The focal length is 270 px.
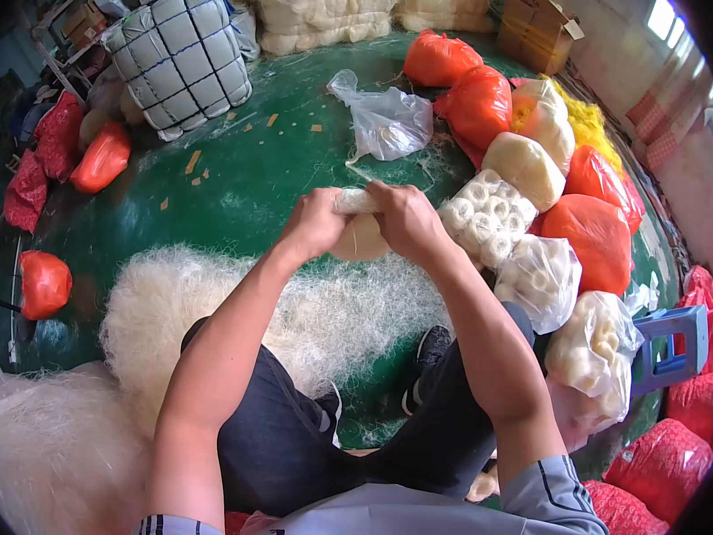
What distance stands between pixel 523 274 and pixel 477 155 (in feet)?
1.811

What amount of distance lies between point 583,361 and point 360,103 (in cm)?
134.8

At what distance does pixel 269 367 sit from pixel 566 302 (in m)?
0.793

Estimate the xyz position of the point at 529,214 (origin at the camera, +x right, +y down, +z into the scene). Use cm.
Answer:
(59.9, -18.2, 79.8)

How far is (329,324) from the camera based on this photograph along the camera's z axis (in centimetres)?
82.0

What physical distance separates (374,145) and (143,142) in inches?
53.34

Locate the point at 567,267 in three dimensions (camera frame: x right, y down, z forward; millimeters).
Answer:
(635, -2, 640)

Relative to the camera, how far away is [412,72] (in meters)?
1.206

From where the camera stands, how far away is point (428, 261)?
0.314 m

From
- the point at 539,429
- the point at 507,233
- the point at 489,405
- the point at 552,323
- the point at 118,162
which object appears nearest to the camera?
the point at 539,429

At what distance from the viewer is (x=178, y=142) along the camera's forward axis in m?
1.116

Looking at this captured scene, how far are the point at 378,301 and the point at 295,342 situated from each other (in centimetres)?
28.2

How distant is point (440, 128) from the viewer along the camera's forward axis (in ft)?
3.717

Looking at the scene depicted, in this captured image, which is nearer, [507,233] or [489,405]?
[489,405]

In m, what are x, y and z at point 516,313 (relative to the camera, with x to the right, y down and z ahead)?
(0.240, 0.067, 0.356)

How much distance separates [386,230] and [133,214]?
131.8 centimetres

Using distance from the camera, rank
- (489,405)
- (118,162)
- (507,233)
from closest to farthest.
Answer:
(489,405) < (507,233) < (118,162)

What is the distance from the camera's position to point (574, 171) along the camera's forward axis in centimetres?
83.2

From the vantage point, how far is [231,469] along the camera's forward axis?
290mm

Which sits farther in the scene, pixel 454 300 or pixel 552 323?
pixel 552 323

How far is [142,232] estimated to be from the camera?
0.969 m

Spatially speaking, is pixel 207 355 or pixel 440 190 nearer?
pixel 207 355

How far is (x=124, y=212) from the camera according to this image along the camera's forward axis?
996 millimetres
